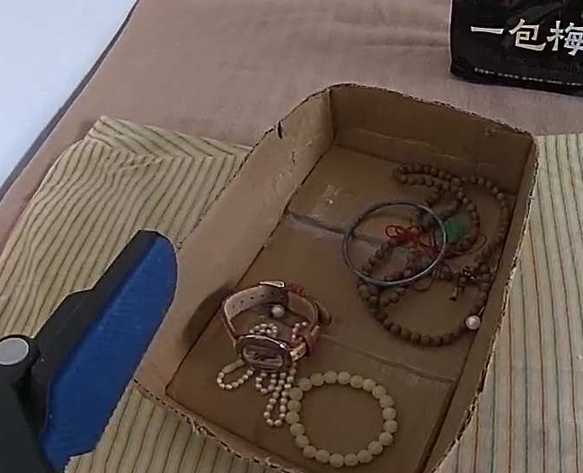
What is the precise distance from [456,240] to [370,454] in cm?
15.8

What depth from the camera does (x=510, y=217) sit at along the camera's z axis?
1.190 ft

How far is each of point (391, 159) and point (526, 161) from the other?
10.9 centimetres

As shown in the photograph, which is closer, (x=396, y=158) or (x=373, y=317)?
(x=373, y=317)

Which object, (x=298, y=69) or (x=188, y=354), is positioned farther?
(x=298, y=69)

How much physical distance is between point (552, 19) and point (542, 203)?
0.181m

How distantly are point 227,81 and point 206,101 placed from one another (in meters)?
0.035

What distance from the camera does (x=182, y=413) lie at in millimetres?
249

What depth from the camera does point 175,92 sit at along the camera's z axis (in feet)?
1.701

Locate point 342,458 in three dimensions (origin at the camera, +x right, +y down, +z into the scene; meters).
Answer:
(0.022, 0.124, 0.278)

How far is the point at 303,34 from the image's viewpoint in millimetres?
563

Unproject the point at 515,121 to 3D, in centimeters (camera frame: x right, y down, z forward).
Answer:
(19.5, -9.6, 43.4)

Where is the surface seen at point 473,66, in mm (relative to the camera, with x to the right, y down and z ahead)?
(171, -157, 466)

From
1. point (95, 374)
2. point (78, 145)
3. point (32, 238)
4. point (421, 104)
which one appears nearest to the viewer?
point (95, 374)

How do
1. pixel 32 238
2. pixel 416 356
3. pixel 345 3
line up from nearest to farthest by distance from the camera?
1. pixel 416 356
2. pixel 32 238
3. pixel 345 3

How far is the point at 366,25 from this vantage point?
0.559m

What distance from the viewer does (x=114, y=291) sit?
0.316ft

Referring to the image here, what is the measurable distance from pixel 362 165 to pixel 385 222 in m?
0.060

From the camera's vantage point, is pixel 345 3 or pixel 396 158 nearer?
pixel 396 158

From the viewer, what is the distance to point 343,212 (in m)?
0.387

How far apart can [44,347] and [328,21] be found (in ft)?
1.854

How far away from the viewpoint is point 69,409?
0.077m

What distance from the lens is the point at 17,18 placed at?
44.7 cm
